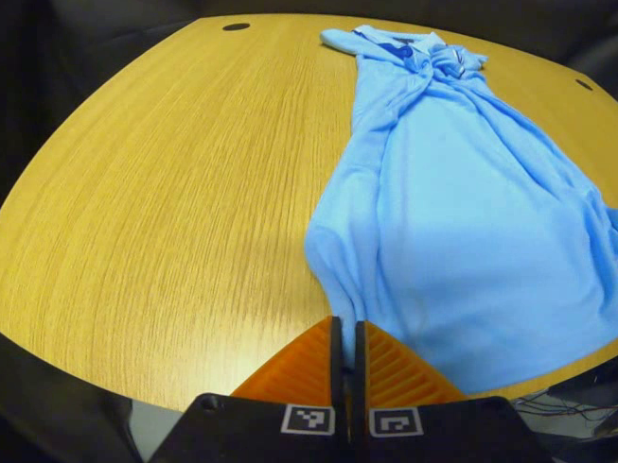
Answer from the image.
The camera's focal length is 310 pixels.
Need depth of the light blue shirt at (468,219) from the camera. (in millimeters) Answer in a sentence. Answer: Looking through the camera, the light blue shirt at (468,219) is about 182 millimetres away.
Taking 600 millimetres as the threshold, is the point at (418,55) beyond it from the camera? Answer: no
Which has the larger distance to the camera, the round wooden table at (156,190) or the point at (435,302)? Answer in a sentence. Answer: In this photo, of the round wooden table at (156,190) and the point at (435,302), the more distant one is the round wooden table at (156,190).
Which object lies further away from the lens, the point at (501,231) or the point at (120,301)? Answer in a sentence. Answer: Measured from the camera, the farther of the point at (501,231) and the point at (120,301) is the point at (501,231).
Are the camera and the point at (304,245) separated by more than 140 millimetres? Answer: yes
What's the distance between the round wooden table at (156,190) and the point at (501,231) in millimeters? Answer in a sentence. Answer: Going straight from the round wooden table at (156,190) to the point at (501,231) covers 244 millimetres.
How far is the point at (435,302) located from the light blue shirt at (468,219) in millimeters? Answer in a sentence. Answer: Measured in 3D, the distance from the point at (435,302) to the light blue shirt at (468,219) is 73 millimetres.
I want to know how far the point at (594,179) is from the camera. (in millimeters) Answer in a sentence. Answer: The z-distance from the camera to the point at (594,179) is 219 millimetres.
